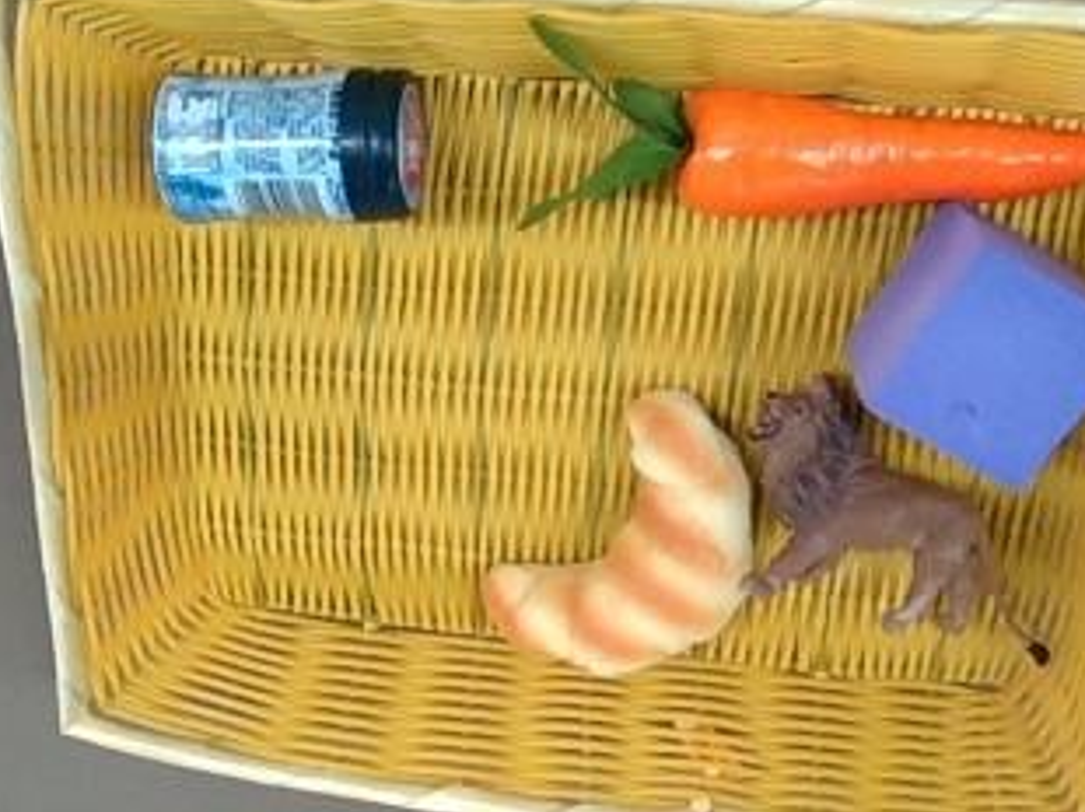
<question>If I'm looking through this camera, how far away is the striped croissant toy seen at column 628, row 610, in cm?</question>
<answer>48.6</answer>
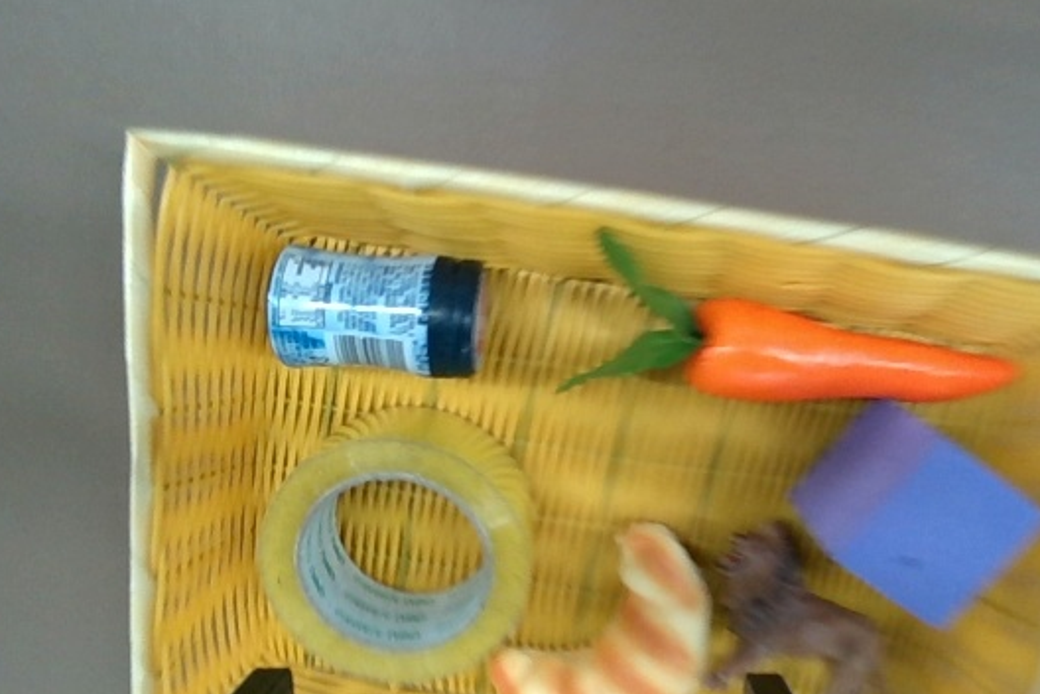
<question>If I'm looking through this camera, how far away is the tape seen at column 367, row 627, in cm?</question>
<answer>33.2</answer>
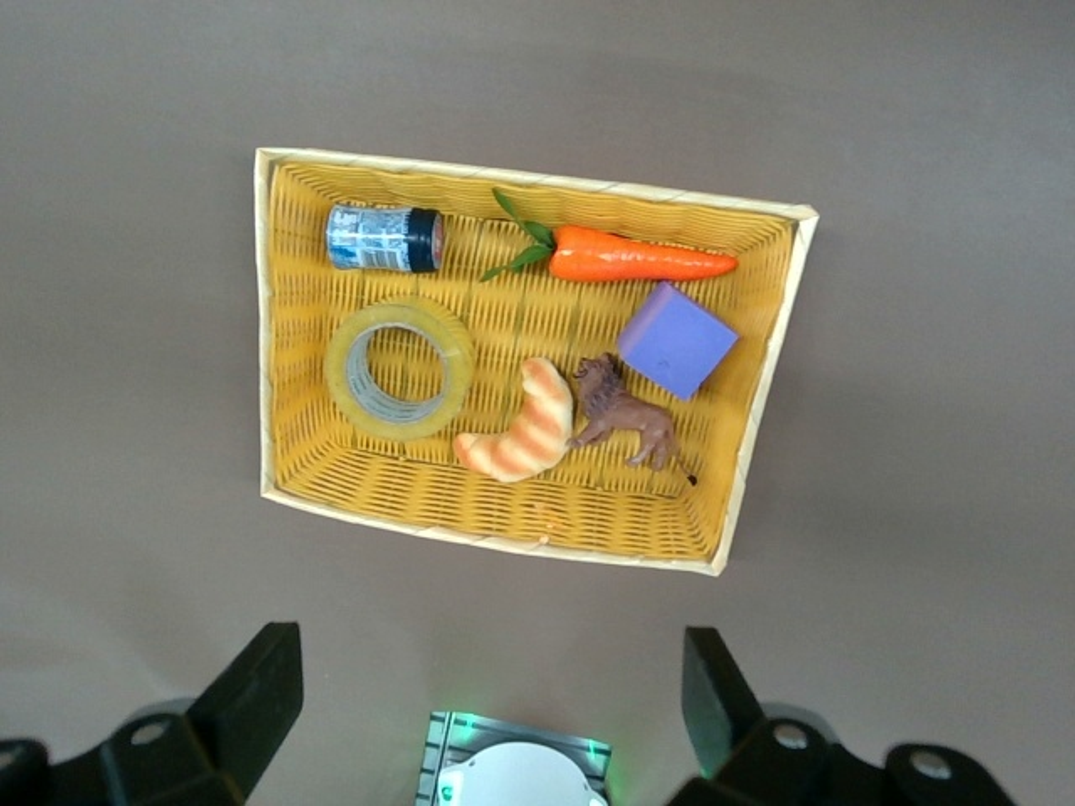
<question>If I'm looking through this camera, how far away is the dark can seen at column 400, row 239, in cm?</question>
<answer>47.2</answer>
